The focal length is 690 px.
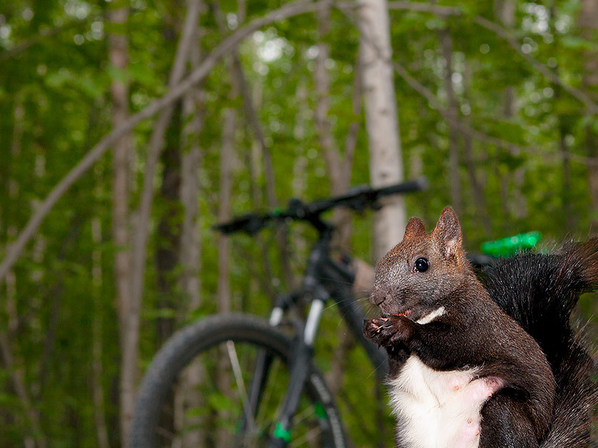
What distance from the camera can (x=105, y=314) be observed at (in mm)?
8935

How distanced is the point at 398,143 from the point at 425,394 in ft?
4.60

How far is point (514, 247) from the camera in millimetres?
1141

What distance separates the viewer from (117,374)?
845cm

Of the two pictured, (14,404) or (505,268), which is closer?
(505,268)

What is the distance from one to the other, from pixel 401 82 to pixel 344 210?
1.41 metres

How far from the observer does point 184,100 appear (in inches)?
172

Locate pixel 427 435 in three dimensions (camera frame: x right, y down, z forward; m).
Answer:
(0.18, 0.30, 0.99)

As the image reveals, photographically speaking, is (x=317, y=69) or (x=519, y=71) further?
(x=317, y=69)

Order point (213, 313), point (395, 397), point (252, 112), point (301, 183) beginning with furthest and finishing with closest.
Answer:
point (301, 183) > point (213, 313) > point (252, 112) > point (395, 397)

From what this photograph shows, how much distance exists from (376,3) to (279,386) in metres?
2.27

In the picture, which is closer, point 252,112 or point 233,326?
point 233,326

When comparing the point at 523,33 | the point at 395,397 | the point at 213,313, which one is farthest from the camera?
the point at 213,313

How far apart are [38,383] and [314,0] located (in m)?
5.72

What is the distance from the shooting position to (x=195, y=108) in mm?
3918

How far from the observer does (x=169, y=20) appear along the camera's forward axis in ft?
11.7

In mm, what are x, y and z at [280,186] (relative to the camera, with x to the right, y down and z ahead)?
(-264, -514, 9565)

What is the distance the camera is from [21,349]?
6.18 m

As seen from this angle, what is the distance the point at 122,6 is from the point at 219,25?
0.64m

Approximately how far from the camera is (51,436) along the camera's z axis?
20.8ft

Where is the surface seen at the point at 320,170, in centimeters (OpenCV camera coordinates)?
(33, -84, 1087)

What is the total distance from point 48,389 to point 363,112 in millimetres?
4908

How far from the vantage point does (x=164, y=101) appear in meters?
2.29
